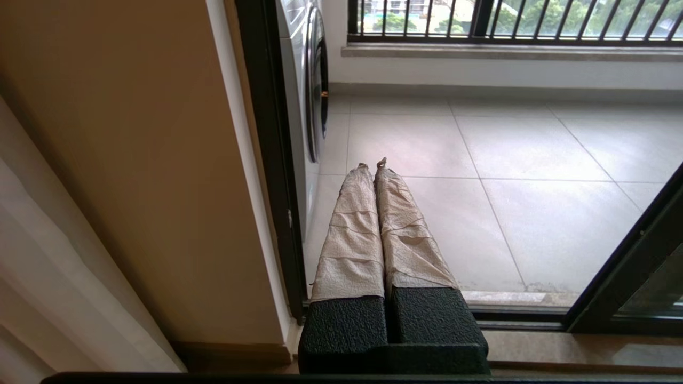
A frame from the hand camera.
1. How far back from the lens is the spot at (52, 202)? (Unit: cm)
35.7 cm
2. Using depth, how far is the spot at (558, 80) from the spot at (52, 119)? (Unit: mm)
2513 mm
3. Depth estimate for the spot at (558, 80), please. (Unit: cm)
213.1 cm
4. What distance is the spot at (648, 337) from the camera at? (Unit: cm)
96.9 cm
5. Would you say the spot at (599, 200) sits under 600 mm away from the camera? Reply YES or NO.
NO
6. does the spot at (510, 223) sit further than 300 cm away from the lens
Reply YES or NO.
NO
